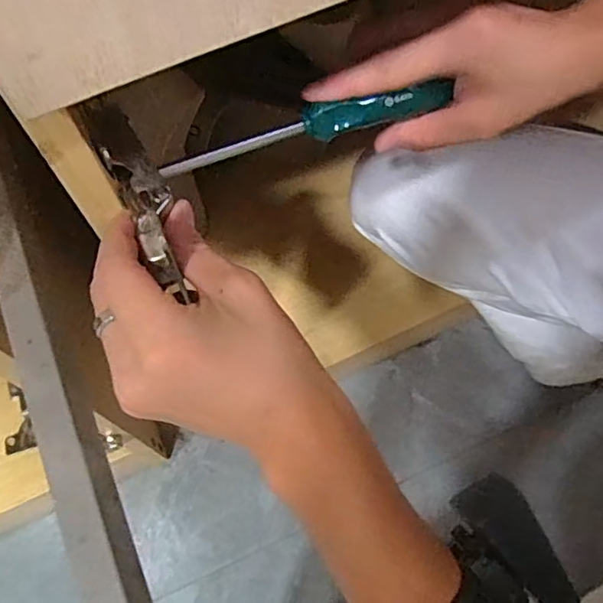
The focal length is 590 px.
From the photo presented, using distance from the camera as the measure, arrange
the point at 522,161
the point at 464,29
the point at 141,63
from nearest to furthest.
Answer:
the point at 141,63 → the point at 464,29 → the point at 522,161

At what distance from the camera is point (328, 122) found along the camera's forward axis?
1.029 ft

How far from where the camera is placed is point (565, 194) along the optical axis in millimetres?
427

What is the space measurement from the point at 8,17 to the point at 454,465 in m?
0.658

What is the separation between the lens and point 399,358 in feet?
2.481

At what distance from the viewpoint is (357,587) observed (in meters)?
0.261

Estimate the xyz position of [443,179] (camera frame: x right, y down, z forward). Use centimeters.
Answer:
(10.4, -8.9, 43.1)

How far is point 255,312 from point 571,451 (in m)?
0.587

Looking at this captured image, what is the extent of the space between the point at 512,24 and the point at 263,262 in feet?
1.476

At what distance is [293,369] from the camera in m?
0.253

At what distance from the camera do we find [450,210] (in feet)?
1.444

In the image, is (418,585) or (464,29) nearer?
(418,585)

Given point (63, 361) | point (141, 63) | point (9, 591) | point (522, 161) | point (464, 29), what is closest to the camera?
point (141, 63)

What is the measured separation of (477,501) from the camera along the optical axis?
293 millimetres

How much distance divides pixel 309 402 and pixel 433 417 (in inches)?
20.04

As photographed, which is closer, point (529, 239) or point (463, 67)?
point (463, 67)

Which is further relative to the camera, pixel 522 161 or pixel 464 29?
pixel 522 161

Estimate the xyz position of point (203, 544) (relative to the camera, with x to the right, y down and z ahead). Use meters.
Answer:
(-0.113, 0.280, 0.677)

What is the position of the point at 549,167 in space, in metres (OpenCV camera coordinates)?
(0.181, -0.098, 0.431)

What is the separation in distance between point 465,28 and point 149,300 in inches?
7.75

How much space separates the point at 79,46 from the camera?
6.92 inches

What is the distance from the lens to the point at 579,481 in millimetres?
685

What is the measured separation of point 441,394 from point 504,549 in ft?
1.517
